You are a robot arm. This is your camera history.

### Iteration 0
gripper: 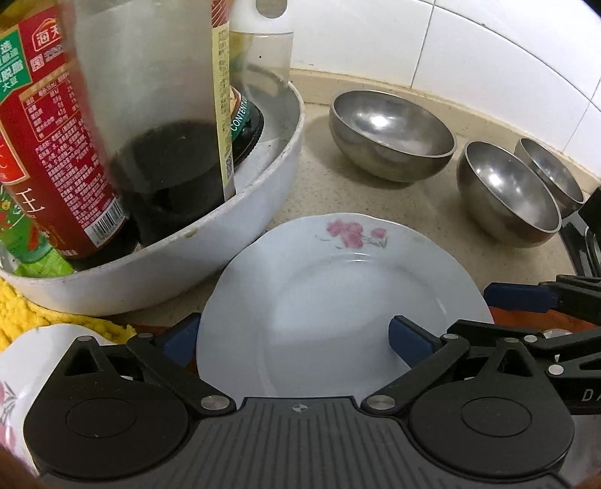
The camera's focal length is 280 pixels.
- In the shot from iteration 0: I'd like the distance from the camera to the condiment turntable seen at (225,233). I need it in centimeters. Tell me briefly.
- It's roughly 14.1 cm from the lens.
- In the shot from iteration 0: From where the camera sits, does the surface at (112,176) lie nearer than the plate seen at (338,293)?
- yes

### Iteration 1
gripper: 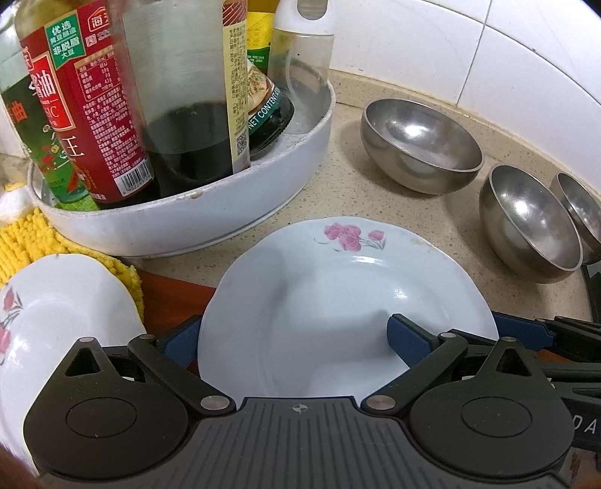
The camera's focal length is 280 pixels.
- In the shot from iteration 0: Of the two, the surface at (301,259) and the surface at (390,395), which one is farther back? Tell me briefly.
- The surface at (301,259) is the more distant one.
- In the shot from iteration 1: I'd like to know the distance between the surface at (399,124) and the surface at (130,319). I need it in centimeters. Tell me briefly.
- 27.4 cm or so.

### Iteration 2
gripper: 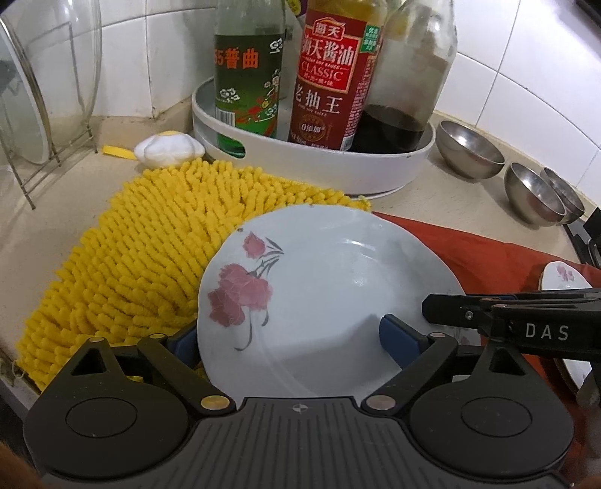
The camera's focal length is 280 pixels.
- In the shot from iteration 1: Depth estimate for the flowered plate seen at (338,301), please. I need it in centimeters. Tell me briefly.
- Depth: 15.9 cm.
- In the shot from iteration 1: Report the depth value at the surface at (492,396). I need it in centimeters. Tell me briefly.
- Roughly 5.3 cm.
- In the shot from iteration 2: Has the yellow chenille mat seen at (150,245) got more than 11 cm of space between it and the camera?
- yes
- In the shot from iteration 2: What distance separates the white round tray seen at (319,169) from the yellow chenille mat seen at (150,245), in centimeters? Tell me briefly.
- Best guess: 14.9 cm.
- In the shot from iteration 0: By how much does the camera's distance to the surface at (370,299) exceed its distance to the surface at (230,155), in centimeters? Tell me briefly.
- My estimate is 4.2 cm.
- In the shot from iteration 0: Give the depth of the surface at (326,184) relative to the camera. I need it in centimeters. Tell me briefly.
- 23.4 cm, roughly.
